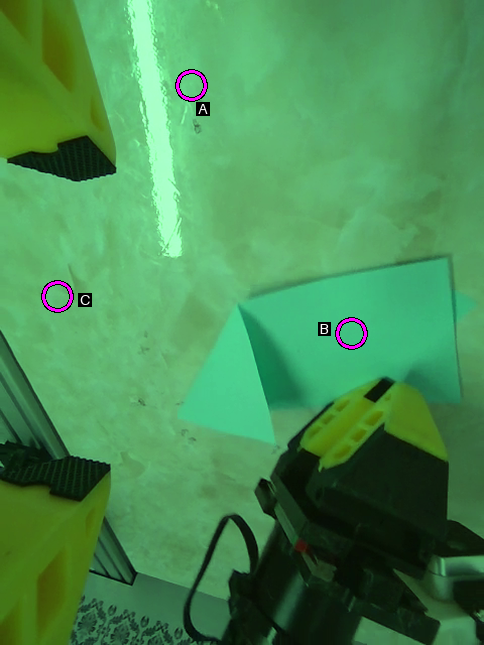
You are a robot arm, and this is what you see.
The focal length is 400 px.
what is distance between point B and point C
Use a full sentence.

The estimated distance from point C to point B is 18.6cm.

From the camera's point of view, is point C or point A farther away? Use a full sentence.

For point A versus point C, the deeper object is point C.

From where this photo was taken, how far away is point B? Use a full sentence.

From the lens, point B is about 21.4cm away.

